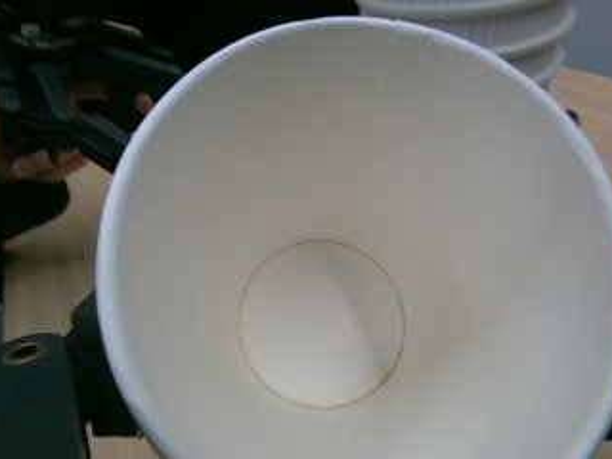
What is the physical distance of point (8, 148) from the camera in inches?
10.51

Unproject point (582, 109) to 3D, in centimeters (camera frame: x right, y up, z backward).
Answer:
(26.8, 11.6, -40.1)

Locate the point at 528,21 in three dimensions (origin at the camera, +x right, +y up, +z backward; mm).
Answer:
(71, 66, -132)

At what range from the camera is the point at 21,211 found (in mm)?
307

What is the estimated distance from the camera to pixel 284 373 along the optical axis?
0.331 feet

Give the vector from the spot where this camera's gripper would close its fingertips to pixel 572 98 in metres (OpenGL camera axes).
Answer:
(0.263, 0.139, -0.308)

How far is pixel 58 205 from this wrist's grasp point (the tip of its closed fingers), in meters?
0.301

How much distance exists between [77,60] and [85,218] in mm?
195

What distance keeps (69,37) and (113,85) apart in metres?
0.033

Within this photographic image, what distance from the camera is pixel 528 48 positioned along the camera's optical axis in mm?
137

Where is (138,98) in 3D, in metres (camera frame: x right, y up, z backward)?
(-0.104, 0.082, -0.258)

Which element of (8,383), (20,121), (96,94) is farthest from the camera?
(96,94)

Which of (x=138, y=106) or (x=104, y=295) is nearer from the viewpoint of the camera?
(x=104, y=295)

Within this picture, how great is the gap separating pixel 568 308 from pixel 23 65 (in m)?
0.260

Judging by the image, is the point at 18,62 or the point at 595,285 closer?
the point at 595,285

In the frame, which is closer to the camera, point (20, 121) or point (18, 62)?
point (20, 121)

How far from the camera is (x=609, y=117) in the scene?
0.385 metres

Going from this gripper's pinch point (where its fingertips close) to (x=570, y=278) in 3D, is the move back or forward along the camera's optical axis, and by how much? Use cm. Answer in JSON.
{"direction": "back", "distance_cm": 4.7}

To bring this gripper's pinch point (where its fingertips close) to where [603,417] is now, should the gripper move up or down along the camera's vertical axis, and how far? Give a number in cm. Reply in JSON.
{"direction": "down", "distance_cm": 1.8}

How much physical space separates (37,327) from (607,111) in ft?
1.714

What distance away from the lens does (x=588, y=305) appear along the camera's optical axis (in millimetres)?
62

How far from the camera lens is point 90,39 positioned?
0.244 m

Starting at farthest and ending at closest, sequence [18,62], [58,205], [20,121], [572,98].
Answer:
[572,98] > [58,205] > [18,62] > [20,121]

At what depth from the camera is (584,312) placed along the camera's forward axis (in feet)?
0.204

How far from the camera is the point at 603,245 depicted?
63mm

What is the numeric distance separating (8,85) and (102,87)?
0.060 meters

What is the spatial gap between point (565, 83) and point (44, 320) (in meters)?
0.542
